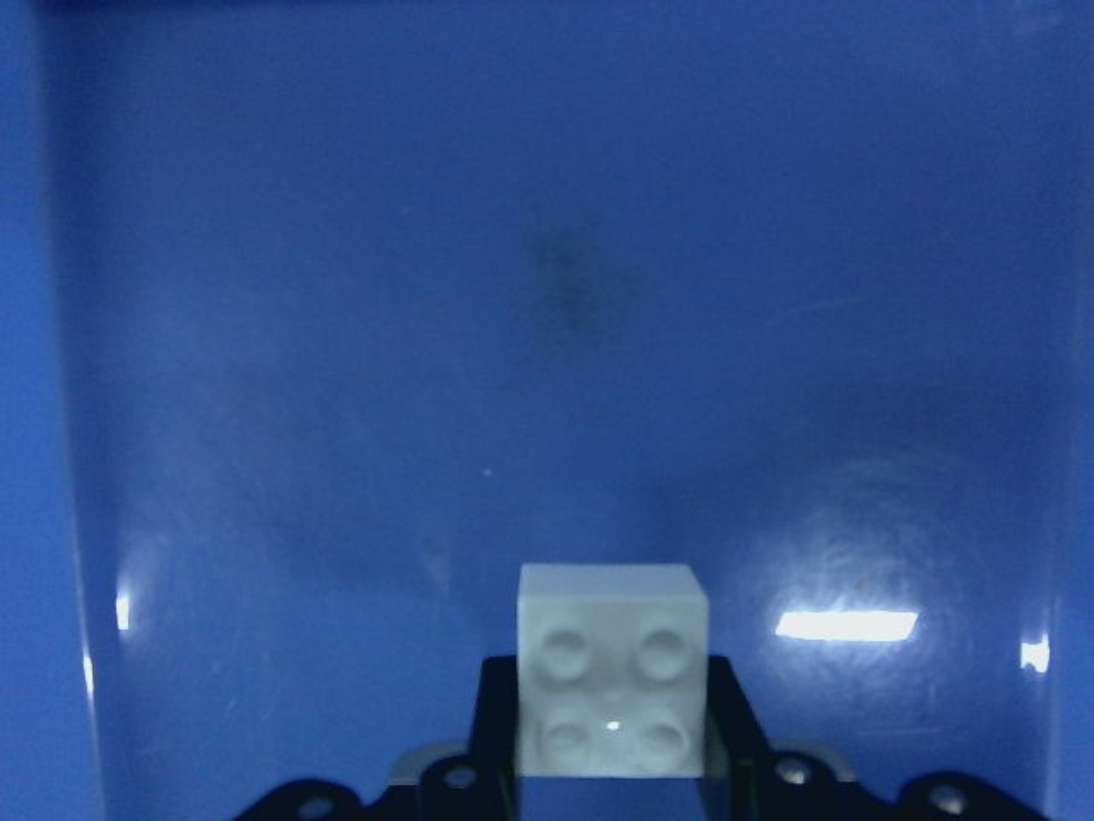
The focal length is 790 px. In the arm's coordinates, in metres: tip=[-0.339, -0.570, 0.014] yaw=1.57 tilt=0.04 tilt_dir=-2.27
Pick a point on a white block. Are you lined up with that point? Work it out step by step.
White block: at (609, 633)
Going straight down, the gripper lands at: (612, 698)
Offset right in the image ≈ -0.002 m
Offset up in the image ≈ 0.023 m
Image right, in the arm's axes = (cos(yaw), sin(yaw)) = (cos(1.57), sin(1.57)) = (0.001, 1.000)
Image up, in the arm's axes = (-sin(yaw), cos(yaw)) = (-1.000, 0.001)
Move = offset right * image right + offset up * image up = -0.002 * (0.001, 1.000) + 0.023 * (-1.000, 0.001) = (-0.023, -0.002) m
Target = tip + move = (-0.339, -0.570) + (-0.023, -0.002) = (-0.362, -0.572) m
Length of the move = sqrt((-0.023)^2 + (-0.002)^2) = 0.023 m
Lined up (within 0.02 m)? 0.023 >= 0.02, so no
